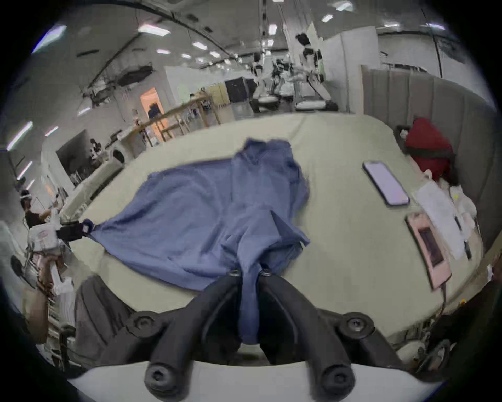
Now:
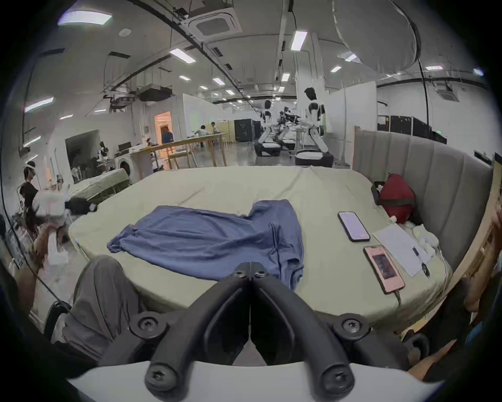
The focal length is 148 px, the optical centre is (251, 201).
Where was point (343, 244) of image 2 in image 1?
[378, 213]
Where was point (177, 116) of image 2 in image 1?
[163, 91]
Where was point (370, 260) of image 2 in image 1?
[415, 237]
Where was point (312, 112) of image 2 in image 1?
[307, 58]
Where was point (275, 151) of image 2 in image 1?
[273, 105]
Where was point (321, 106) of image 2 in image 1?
[317, 52]
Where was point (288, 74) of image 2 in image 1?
[275, 26]
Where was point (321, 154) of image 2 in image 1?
[323, 102]
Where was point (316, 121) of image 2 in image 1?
[313, 67]
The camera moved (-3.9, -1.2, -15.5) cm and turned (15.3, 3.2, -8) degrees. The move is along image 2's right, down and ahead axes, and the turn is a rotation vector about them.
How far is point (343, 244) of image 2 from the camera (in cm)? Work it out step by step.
Same point in image 1: (378, 213)
Lens distortion: too large to triangulate
Estimated depth ≈ 37.8 cm
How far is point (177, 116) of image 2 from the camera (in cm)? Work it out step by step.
Same point in image 1: (163, 91)
Lens distortion: too large to triangulate
Estimated depth ≈ 594.3 cm
